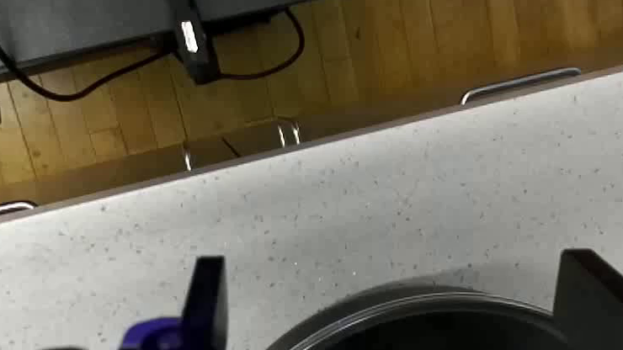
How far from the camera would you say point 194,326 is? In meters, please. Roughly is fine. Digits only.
0.12
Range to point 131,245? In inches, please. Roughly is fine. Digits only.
13
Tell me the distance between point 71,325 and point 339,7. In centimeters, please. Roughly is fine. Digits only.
99
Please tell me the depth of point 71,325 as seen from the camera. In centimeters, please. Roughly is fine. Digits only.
33
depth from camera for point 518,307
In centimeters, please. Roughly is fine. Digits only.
31
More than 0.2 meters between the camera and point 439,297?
yes
